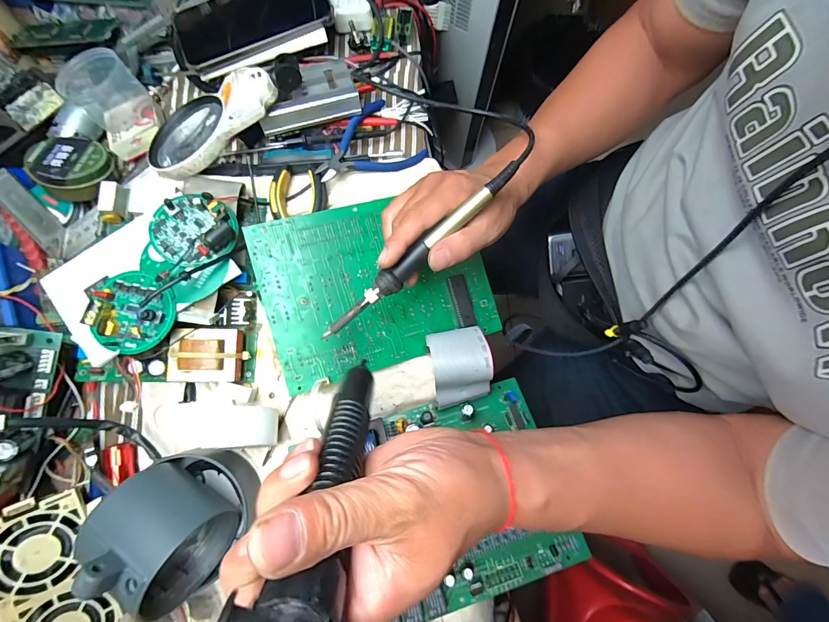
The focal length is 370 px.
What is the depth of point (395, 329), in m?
0.352
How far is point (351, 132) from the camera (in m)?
0.378
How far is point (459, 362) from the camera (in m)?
0.316
